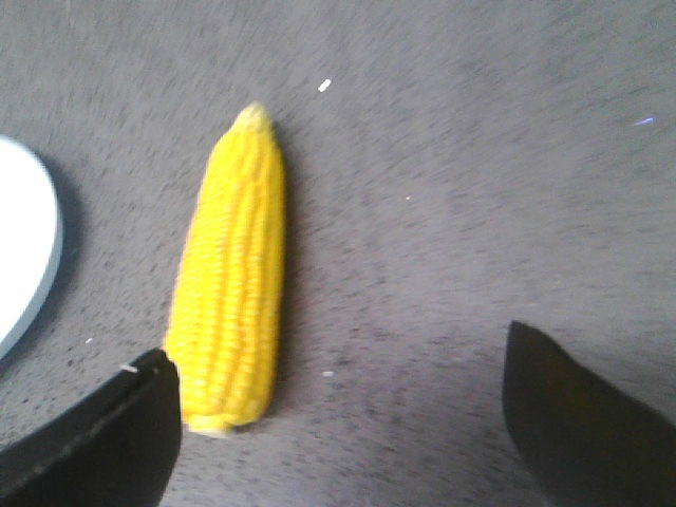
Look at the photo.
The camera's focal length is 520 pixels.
- If I'm looking through this camera, how far away is the corn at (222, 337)? Measure in centimetres. Round it.
- Approximately 23 cm.
- which way to nudge the arm for the corn, left or right
- Left.
